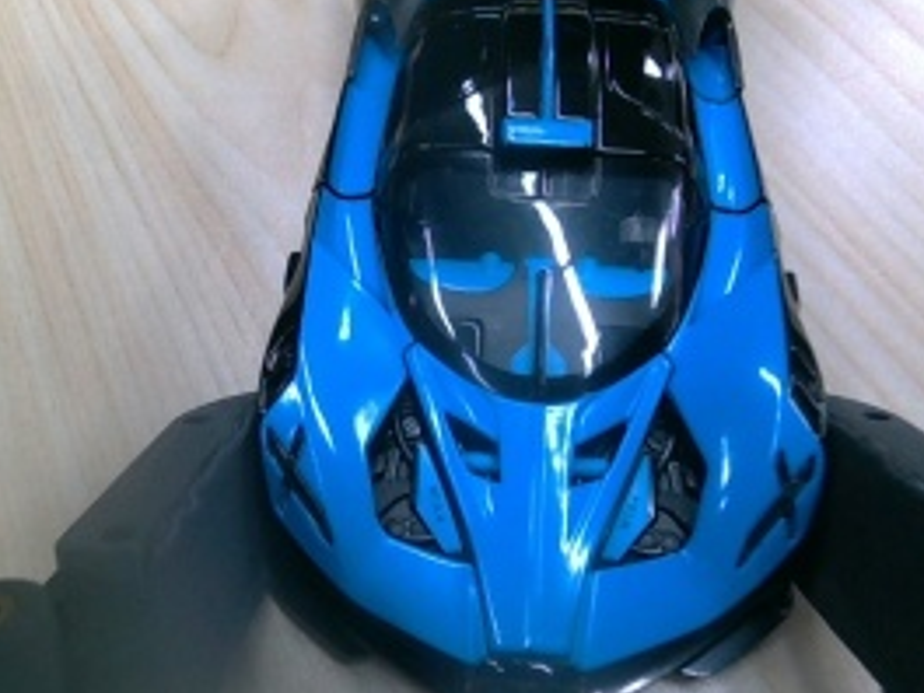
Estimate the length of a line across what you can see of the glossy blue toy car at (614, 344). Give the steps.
True size ≈ 5.7 cm
Edges: (271, 344), (806, 344)
Size in pixels = 806 - 271 = 535 px
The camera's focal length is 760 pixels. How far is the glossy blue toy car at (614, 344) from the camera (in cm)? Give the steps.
Depth = focal length * true size / size in pixels = 760 * 5.7 / 535 = 8.1 cm
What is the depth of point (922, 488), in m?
0.07
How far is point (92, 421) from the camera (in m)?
0.11
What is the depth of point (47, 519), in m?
0.11
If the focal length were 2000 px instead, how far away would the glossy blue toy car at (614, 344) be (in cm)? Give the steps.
Depth = focal length * true size / size in pixels = 2000 * 5.7 / 535 = 21.3 cm
